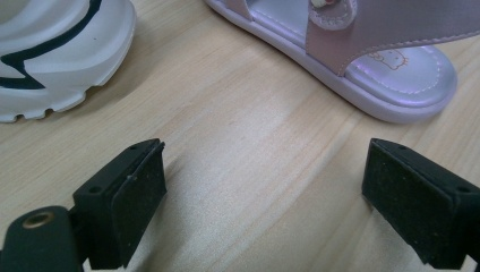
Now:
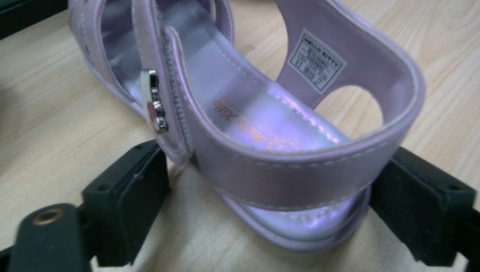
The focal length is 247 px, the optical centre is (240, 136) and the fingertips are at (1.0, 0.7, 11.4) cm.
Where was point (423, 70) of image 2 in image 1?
out of view
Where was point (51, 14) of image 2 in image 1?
out of view
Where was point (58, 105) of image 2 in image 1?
[178, 30]
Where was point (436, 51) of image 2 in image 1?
out of view
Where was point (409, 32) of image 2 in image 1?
out of view
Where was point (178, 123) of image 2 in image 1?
out of view
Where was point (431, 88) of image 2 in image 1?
out of view
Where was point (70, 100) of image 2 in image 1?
[188, 26]
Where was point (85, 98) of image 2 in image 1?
[199, 25]
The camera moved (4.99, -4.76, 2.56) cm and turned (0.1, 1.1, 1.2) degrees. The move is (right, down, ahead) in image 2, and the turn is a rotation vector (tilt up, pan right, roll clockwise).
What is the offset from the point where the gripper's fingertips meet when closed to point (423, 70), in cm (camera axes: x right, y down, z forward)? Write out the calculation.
Match in image 1: out of view, so can't triangulate
Estimated depth: about 13.5 cm
Right of the camera: about 10.2 cm
Down from the camera: about -3.6 cm
Offset = (right, down, depth) - fingertips = (10.2, -3.6, 13.5) - (1.0, 0.7, 11.4) = (9.2, -4.3, 2.1) cm
If I closed now, would that point be between the fingertips? no
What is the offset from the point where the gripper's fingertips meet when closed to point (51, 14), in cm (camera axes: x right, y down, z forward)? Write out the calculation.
Match in image 1: out of view, so can't triangulate
Estimated depth: about 15.4 cm
Right of the camera = (x - centre x) * depth / focal length = (51 - 240) * 15.4 / 247 = -11.8 cm
Down from the camera = (y - centre y) * depth / focal length = (14 - 136) * 15.4 / 247 = -7.6 cm
Offset = (right, down, depth) - fingertips = (-11.8, -7.6, 15.4) - (1.0, 0.7, 11.4) = (-12.8, -8.3, 4.0) cm
If I closed now, would that point be between the fingertips? no
